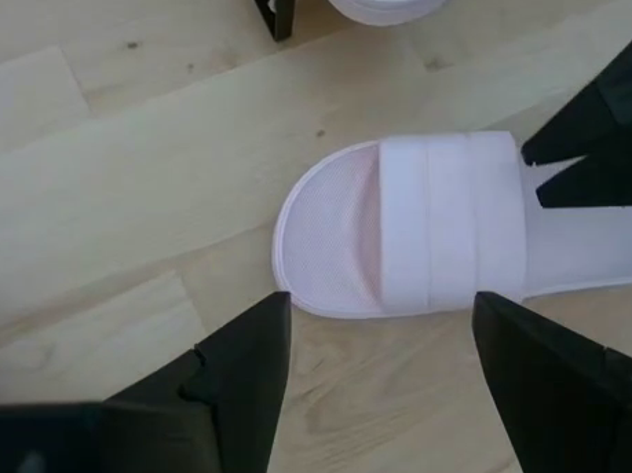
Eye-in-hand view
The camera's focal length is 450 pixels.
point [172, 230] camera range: 25.1 cm.
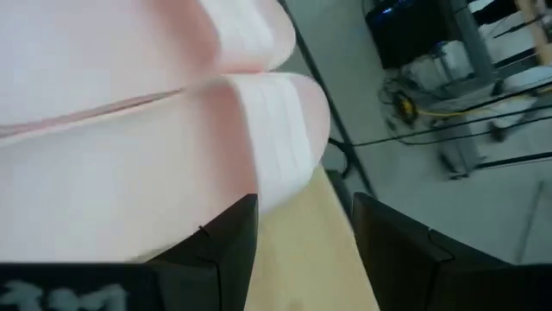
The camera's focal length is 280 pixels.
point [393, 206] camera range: 187.5 cm.
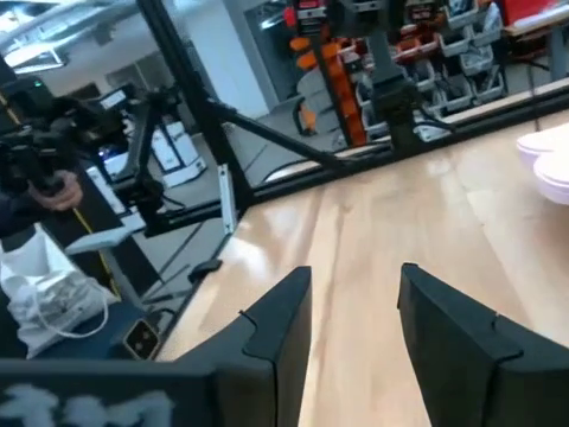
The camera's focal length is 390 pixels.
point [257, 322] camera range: 7.1 cm.
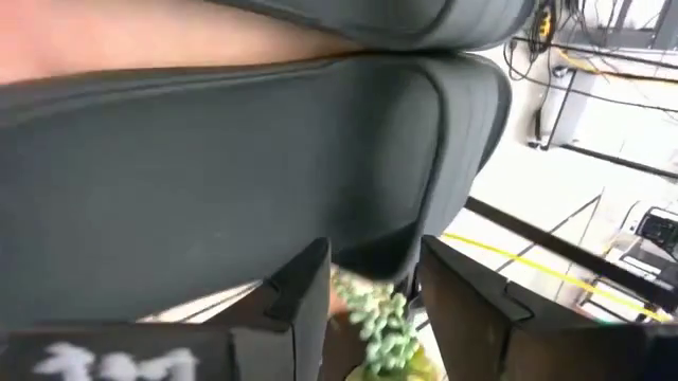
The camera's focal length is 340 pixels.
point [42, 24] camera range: 8.8 cm.
